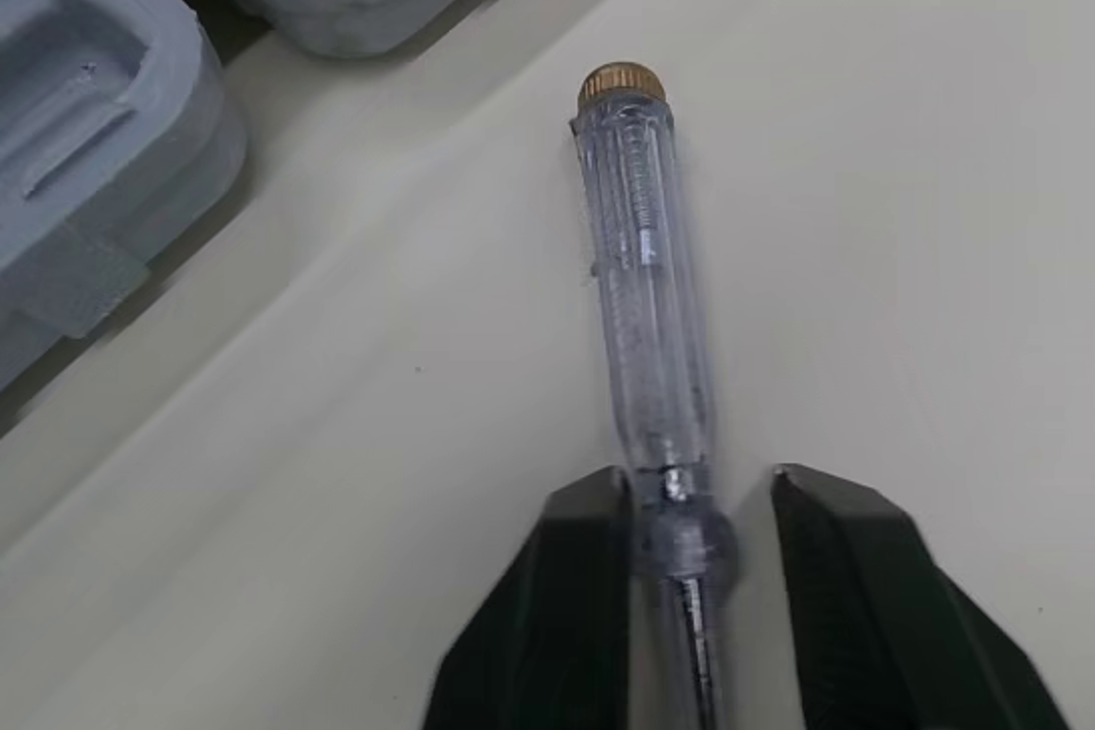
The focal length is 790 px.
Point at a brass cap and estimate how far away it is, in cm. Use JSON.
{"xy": [622, 75], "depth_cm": 10.5}
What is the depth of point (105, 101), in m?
0.11
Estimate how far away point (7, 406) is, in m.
0.10
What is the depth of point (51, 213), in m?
0.09
